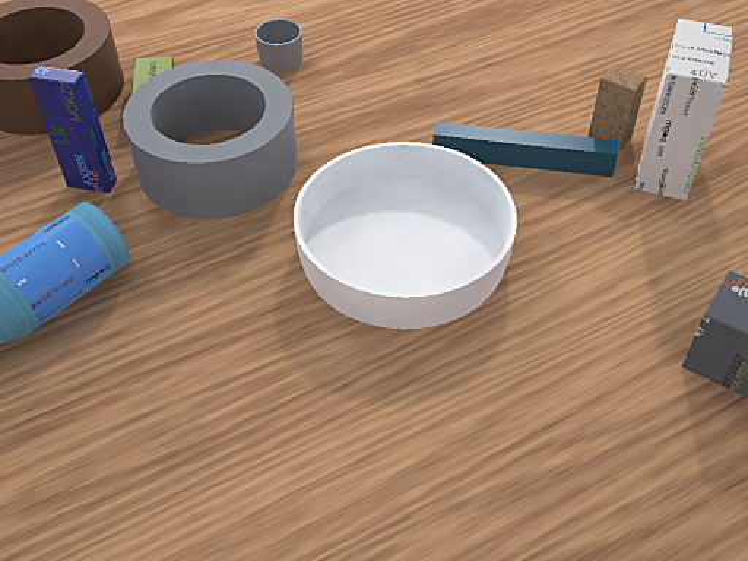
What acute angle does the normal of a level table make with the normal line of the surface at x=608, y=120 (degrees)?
90
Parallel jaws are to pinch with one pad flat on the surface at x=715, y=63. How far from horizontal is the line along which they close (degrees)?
90
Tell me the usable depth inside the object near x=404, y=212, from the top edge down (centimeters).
2.6
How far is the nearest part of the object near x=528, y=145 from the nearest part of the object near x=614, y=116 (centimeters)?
1.4
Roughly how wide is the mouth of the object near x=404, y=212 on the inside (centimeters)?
12.9
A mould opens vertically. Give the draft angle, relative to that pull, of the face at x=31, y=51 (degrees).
0
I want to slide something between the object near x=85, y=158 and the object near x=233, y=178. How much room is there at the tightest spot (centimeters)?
1.4
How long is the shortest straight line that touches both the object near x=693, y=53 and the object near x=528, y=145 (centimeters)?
1.6
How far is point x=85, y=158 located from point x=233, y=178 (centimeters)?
10.2
